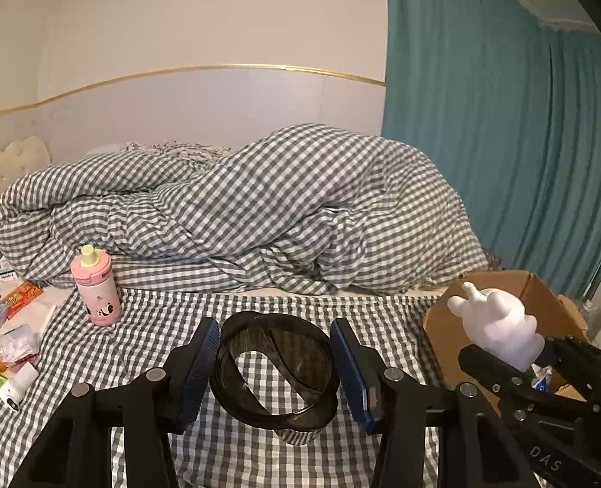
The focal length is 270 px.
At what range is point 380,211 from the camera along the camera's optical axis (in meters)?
0.546

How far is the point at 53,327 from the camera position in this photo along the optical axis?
1.123 ft

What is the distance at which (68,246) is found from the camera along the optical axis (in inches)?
17.49

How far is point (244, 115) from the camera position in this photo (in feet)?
3.861

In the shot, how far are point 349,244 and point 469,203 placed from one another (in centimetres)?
165.2

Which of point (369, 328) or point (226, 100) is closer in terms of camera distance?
point (369, 328)

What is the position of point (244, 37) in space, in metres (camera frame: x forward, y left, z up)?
(0.983, 0.235, 1.006)

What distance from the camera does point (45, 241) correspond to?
423mm

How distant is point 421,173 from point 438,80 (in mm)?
1118

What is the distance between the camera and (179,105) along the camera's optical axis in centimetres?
109.6

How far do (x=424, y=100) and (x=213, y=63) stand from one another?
1156mm

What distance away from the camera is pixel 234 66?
105.1cm

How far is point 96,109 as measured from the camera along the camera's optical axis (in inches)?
39.35

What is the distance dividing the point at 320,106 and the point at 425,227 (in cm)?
93.3

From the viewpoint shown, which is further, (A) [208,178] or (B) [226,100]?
(B) [226,100]

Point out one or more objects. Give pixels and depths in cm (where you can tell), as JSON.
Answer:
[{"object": "cardboard box", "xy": [544, 302]}, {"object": "pink bottle", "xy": [95, 289], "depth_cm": 37.0}, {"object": "dark see-through cup", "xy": [274, 373]}, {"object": "checked bed sheet", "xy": [163, 336], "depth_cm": 41.0}]

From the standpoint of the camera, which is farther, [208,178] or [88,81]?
[88,81]

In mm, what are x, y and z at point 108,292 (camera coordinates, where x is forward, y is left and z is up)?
(400, 356, -88)
